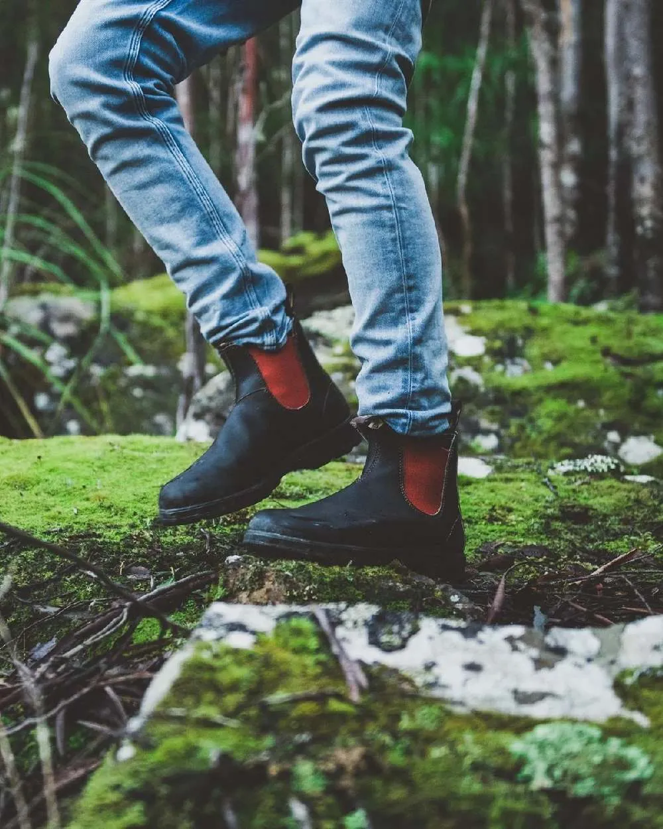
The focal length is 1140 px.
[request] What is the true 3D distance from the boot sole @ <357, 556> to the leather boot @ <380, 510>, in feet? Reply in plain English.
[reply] It's about 0.2 feet.
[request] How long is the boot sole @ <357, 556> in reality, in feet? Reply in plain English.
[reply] Around 1.0 feet long.
